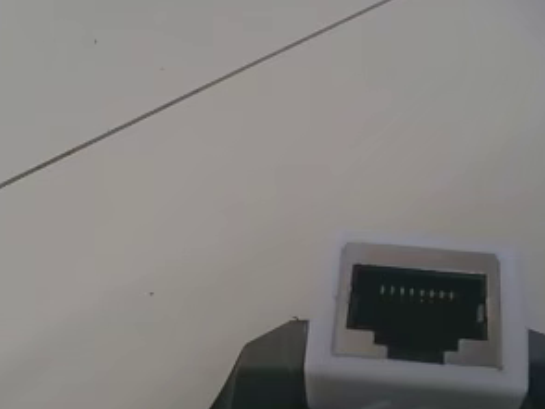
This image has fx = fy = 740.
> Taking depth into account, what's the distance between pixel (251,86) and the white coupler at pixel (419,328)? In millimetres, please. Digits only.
99
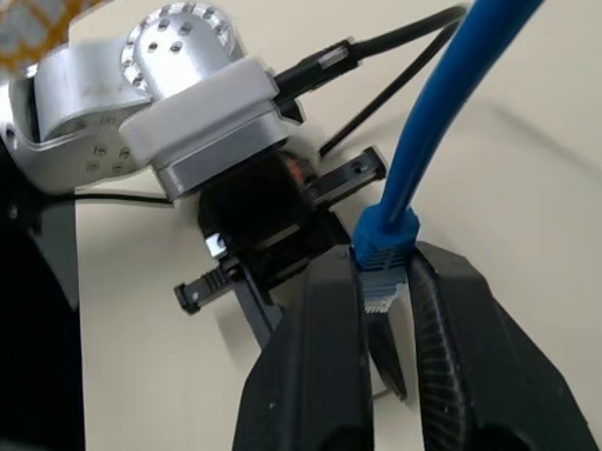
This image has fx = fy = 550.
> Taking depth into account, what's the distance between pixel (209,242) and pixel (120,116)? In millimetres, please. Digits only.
81
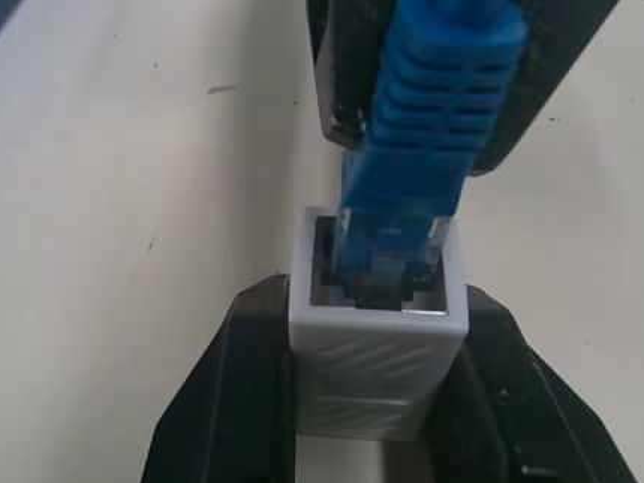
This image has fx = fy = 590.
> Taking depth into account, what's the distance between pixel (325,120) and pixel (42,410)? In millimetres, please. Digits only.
71
